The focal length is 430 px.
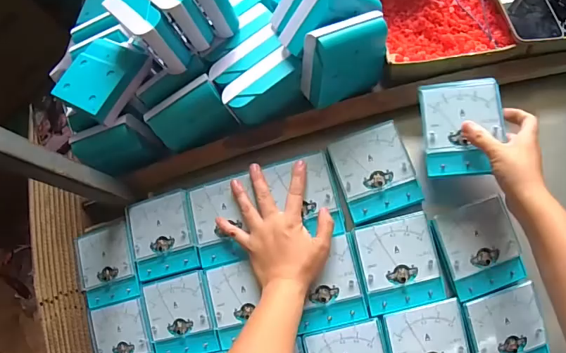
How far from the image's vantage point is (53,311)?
64.4 centimetres

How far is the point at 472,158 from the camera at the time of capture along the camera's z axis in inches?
18.87

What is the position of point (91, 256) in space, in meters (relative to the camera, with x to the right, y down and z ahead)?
(-0.299, 0.116, 0.621)

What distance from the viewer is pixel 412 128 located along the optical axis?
603mm

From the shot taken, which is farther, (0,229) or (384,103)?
(0,229)

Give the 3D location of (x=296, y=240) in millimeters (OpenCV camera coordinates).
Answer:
(16, 76, 516)

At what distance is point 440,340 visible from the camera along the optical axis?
480 mm

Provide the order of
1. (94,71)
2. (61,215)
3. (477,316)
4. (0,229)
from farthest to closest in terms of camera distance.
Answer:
1. (0,229)
2. (61,215)
3. (94,71)
4. (477,316)

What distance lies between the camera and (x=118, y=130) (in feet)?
1.887

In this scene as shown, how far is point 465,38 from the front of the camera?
1.856 feet

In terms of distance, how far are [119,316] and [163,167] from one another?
0.229 metres

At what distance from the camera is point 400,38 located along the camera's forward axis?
59.9 cm

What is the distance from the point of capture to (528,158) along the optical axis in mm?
415

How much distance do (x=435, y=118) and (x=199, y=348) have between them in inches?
17.01

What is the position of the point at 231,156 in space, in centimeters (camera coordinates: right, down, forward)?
(-7.1, -2.9, 60.8)

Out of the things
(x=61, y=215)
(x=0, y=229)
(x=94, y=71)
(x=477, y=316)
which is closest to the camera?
(x=477, y=316)

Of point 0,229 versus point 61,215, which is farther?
point 0,229

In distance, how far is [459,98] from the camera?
49.3 centimetres

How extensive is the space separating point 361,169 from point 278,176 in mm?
110

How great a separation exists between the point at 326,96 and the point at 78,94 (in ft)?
1.104

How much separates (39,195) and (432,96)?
67.9cm

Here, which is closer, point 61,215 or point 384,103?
point 384,103

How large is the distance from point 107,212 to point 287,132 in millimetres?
332
